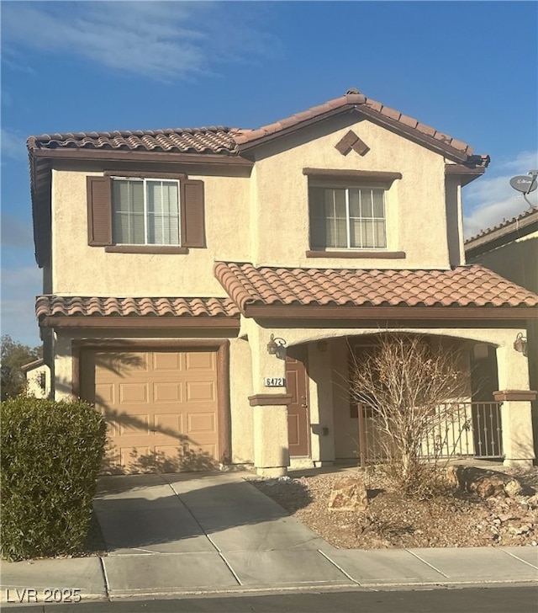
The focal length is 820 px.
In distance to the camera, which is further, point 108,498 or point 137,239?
point 137,239

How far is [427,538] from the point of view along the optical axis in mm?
10242

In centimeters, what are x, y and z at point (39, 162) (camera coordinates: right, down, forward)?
(-423, -266, 1508)

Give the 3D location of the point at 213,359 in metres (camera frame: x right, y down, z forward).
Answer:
(-1.03, 0.99, 15.21)

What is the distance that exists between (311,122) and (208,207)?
8.49ft

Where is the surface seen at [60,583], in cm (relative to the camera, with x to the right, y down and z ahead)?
(-208, 277, 817)

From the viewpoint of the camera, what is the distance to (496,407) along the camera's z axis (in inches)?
635

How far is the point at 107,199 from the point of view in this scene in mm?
15273

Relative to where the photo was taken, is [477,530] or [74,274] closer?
[477,530]

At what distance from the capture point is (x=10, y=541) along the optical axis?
8867 millimetres

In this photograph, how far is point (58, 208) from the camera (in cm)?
1515

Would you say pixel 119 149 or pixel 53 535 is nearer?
pixel 53 535

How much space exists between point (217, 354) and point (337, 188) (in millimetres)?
4157

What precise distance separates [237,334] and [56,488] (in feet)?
21.4

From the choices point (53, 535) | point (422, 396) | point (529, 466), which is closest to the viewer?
point (53, 535)

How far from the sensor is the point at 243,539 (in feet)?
33.0

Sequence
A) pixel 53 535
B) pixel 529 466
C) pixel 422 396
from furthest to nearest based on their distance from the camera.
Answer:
1. pixel 529 466
2. pixel 422 396
3. pixel 53 535

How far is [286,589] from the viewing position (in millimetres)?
8336

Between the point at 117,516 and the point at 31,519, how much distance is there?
2164mm

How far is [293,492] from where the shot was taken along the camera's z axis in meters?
12.3

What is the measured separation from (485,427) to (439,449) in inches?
63.1

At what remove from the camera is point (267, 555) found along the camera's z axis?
943cm

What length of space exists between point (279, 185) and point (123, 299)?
368 centimetres
